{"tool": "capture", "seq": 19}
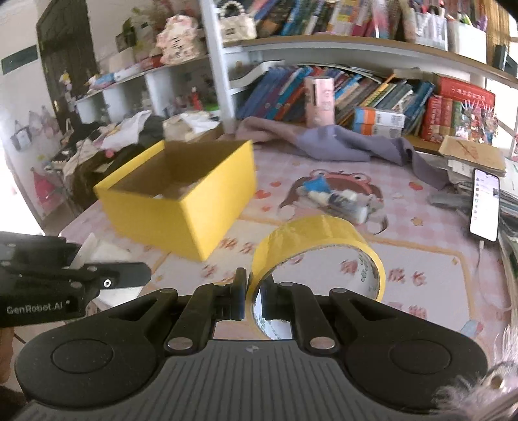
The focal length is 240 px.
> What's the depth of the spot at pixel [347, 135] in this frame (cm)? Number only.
56
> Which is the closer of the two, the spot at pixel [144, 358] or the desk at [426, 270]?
spot at pixel [144, 358]
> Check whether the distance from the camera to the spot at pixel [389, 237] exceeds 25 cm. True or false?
true
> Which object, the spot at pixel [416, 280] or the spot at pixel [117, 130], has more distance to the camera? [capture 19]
spot at pixel [117, 130]
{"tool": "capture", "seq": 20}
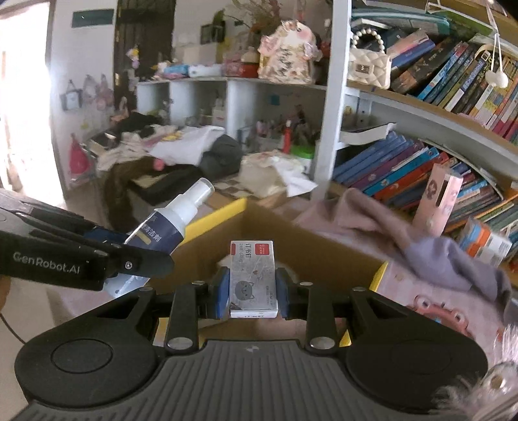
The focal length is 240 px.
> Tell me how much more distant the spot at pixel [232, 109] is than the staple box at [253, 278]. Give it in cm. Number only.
68
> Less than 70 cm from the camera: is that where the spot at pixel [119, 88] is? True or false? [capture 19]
false
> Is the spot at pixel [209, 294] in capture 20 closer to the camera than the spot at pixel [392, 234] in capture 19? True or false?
true
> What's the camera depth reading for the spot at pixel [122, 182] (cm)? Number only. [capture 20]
68
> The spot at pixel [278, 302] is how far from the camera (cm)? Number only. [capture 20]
12
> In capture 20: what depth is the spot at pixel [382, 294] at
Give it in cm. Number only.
37
